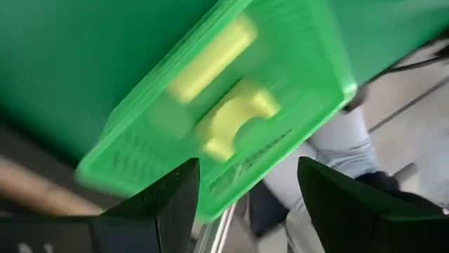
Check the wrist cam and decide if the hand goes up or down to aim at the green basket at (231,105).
Up
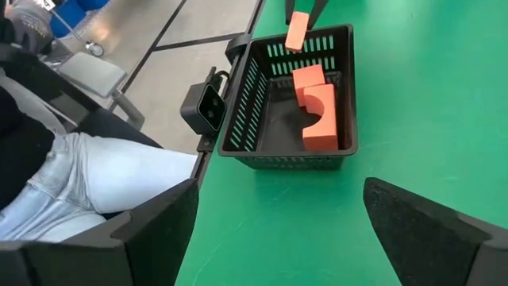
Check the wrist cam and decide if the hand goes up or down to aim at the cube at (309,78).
Up
